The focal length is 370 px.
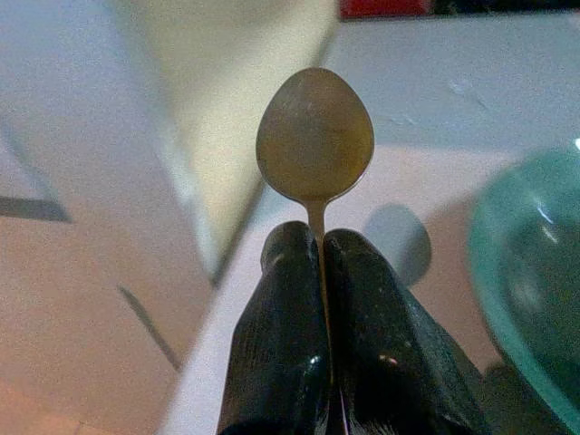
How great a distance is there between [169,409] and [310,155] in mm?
127

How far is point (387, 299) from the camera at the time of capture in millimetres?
64

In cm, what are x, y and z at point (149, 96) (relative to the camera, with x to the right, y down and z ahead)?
(-6.1, -5.1, 15.9)

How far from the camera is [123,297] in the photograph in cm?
28.2

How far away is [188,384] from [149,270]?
89 mm

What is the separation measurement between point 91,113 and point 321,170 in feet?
0.333

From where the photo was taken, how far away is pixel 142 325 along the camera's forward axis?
0.314m

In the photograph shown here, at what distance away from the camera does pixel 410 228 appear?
214 mm

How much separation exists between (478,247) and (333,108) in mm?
92

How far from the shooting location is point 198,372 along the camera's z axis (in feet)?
0.562

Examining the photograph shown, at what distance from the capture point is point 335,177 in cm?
12.6

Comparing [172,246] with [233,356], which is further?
[172,246]

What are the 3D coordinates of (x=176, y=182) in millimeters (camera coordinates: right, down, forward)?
(-57, -15, 183)

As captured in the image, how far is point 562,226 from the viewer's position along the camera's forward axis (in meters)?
0.177

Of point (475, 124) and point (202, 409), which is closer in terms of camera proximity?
point (202, 409)

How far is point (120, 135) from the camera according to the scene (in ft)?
0.515

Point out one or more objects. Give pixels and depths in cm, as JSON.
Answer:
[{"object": "metal spoon", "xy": [315, 138], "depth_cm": 12.8}]

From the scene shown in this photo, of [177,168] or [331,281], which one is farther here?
[177,168]
